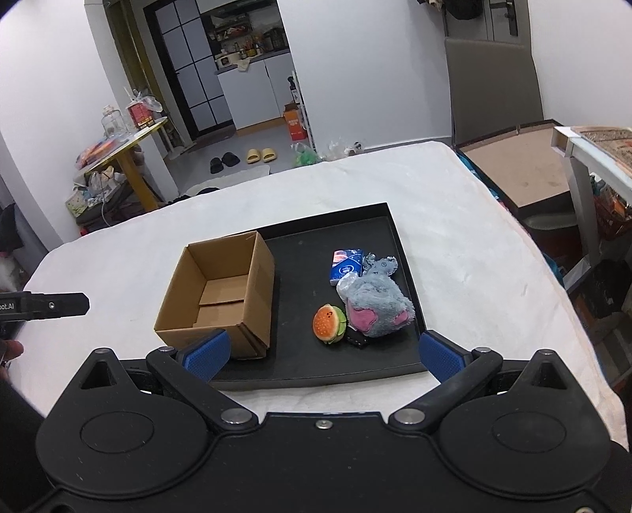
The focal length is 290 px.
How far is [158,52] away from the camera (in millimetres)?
2312

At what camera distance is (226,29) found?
2231 millimetres

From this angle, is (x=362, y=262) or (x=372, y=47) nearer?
(x=362, y=262)

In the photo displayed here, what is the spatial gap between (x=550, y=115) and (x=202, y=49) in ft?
10.595

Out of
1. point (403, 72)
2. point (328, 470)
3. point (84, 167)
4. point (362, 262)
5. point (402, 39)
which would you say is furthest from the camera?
point (403, 72)

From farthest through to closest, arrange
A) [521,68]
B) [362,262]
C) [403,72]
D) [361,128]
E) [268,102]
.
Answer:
[268,102] > [361,128] > [403,72] > [521,68] > [362,262]

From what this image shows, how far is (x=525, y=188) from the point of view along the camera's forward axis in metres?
0.584

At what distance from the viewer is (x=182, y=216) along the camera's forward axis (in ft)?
2.747

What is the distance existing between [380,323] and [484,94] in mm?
835

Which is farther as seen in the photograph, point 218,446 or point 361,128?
point 361,128

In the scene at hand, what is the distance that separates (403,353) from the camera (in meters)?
0.386

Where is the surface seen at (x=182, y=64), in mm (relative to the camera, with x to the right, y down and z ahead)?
(-1578, -2194, 2481)

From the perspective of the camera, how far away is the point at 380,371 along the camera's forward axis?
355 mm

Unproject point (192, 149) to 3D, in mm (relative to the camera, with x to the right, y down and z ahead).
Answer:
(-1467, -1241, 2906)

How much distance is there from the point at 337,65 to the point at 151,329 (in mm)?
1551

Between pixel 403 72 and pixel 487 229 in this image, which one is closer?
pixel 487 229

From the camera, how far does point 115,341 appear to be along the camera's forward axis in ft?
1.692

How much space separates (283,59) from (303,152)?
4.464ft

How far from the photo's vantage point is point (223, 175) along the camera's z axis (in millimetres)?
2093

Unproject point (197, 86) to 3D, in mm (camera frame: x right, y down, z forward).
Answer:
(-1425, -1967, 2692)

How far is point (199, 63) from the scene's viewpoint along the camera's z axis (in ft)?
8.202

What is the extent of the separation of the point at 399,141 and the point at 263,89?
5.012 ft

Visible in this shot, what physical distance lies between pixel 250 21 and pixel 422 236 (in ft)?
10.026
